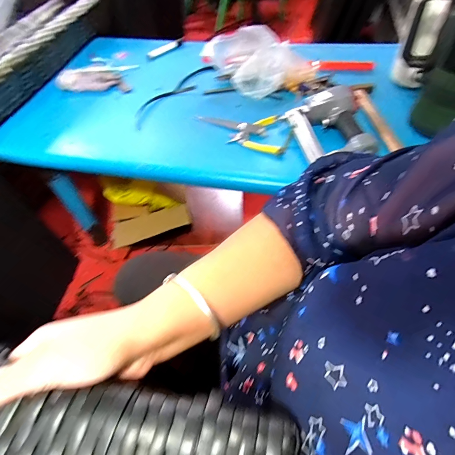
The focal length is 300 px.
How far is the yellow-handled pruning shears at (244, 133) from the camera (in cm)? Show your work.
Edges: (196, 118), (291, 139)
Actual size across the line of sight ≈ 22.6 cm
Apparent size = √((291 - 196)² + (139 - 118)²) = 97 px
Distance from the camera = focal length × actual size / apparent size = 300 × 22.6 / 97 = 69.9 cm
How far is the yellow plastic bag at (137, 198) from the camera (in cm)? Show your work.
Edges: (103, 189), (178, 205)
Actual size across the line of sight ≈ 27.3 cm
Apparent size = √((178 - 103)² + (205 - 189)²) = 77 px
Distance from the camera = focal length × actual size / apparent size = 300 × 27.3 / 77 = 106.4 cm
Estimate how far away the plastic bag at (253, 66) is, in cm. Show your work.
Edges: (221, 34), (278, 89)
Actual size across the line of sight ≈ 20.7 cm
Apparent size = √((278 - 221)² + (89 - 34)²) = 79 px
Distance from the camera = focal length × actual size / apparent size = 300 × 20.7 / 79 = 78.6 cm
